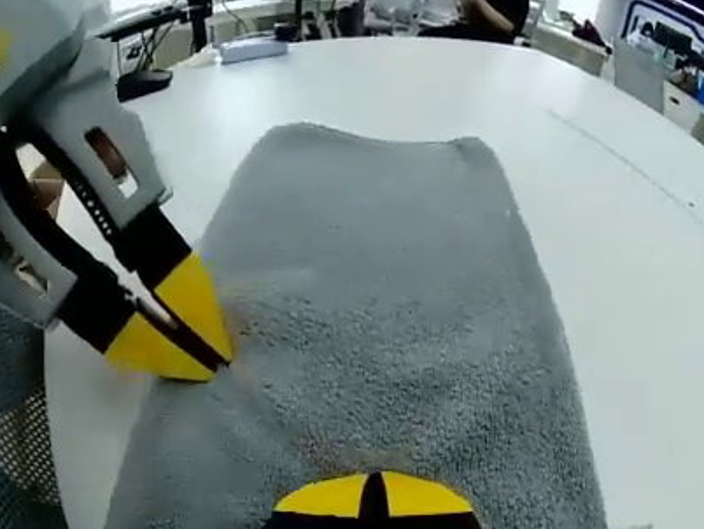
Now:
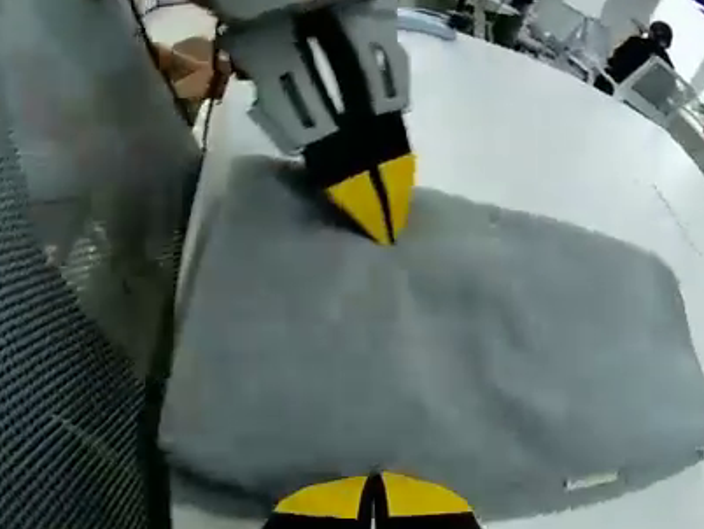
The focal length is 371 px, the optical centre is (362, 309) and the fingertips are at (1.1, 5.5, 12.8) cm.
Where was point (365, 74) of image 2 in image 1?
[87, 179]
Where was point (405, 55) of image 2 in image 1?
[136, 123]
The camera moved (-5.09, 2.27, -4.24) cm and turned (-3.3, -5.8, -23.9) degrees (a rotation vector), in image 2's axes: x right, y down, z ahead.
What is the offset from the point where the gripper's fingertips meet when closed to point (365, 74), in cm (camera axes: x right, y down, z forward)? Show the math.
In image 1: (87, 179)
Lens distortion: too large to triangulate
Depth: about 14.4 cm
Right of the camera: about 0.1 cm
Down from the camera: about -10.7 cm
From the fingertips = (right, down, depth) - fingertips = (0.1, -10.7, 14.4) - (1.1, 5.5, 12.8) = (-1.0, -16.2, 1.6) cm
Would the fingertips close on that exact spot? no
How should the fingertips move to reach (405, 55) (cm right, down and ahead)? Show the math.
In image 1: (136, 123)
Lens distortion: too large to triangulate
Depth: about 14.6 cm
Right of the camera: about 2.1 cm
Down from the camera: about -12.2 cm
From the fingertips = (right, down, depth) - fingertips = (2.1, -12.2, 14.6) - (1.1, 5.5, 12.8) = (1.0, -17.7, 1.8) cm
Would the fingertips close on that exact spot? no
